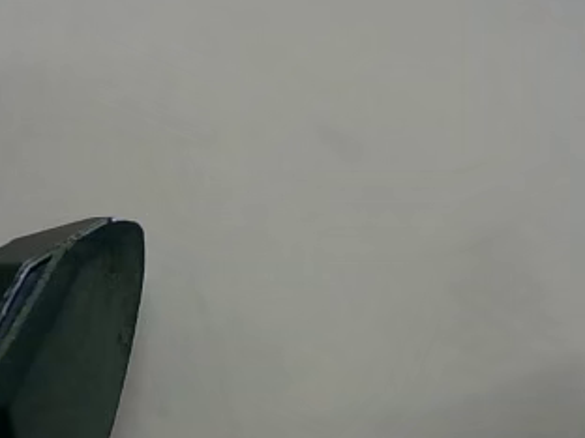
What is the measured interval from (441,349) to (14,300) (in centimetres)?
6.8

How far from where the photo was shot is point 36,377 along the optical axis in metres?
0.063

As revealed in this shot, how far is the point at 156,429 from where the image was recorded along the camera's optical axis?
10.2 centimetres

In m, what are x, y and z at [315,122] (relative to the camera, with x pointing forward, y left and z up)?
(0.140, -0.004, 0.018)

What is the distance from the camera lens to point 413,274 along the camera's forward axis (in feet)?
0.397

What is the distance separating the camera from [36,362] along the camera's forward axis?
64mm

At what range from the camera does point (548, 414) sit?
0.346 feet

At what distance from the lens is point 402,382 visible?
11.0 cm

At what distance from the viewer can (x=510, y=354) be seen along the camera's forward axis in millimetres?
113

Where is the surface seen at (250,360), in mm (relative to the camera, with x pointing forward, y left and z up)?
(110, 6, -21)

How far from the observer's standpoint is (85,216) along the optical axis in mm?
123

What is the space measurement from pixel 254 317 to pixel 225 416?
0.016 meters

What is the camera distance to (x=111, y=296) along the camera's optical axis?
0.286ft

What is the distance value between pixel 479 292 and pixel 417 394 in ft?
0.070

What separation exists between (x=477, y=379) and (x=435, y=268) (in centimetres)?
2.0

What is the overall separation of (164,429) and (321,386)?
0.023m

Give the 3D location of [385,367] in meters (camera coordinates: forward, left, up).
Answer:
(0.111, -0.014, -0.023)
